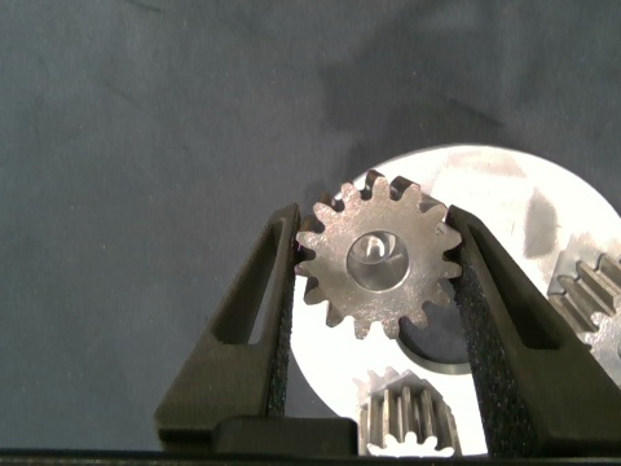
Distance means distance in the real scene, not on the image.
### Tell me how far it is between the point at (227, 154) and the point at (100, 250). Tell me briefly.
Around 0.072 m, point to point.

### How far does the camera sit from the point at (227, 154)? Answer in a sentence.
I'd say 0.161 m.

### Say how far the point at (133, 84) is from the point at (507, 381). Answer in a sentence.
I'd say 0.154 m.

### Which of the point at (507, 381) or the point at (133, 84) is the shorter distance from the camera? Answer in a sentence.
The point at (507, 381) is closest.

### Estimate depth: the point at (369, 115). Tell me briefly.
About 0.149 m.

